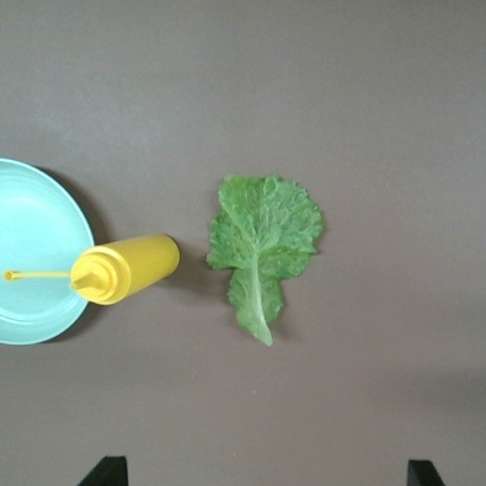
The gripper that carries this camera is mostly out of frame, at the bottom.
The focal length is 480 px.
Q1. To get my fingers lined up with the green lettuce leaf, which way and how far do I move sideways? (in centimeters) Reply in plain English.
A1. Maybe 2.4 cm left.

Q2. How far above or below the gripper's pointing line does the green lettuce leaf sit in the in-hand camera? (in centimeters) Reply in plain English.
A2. The green lettuce leaf is 9.2 cm up.

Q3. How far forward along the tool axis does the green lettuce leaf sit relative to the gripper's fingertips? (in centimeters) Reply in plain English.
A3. 33.7 cm or so.

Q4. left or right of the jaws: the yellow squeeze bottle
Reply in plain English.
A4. I'm going with left.

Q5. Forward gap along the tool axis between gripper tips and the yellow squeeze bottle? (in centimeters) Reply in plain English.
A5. The yellow squeeze bottle: 21.6 cm.

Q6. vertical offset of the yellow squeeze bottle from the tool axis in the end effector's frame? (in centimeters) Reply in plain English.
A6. Go 5.6 cm up.

